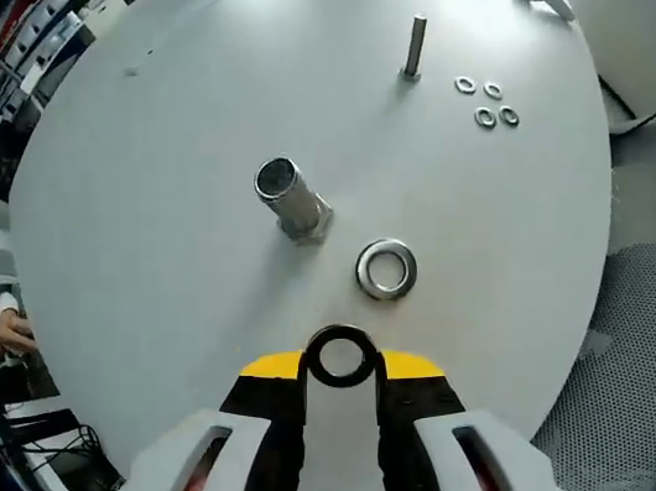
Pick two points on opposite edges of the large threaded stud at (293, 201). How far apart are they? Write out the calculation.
True span ≈ 1.8 cm
Opposite edges: (276, 215), (308, 189)
Span in the image = √((308 - 276)² + (215 - 189)²) = 41 px
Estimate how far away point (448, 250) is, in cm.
14.8
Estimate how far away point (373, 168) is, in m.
0.16
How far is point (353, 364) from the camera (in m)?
0.14
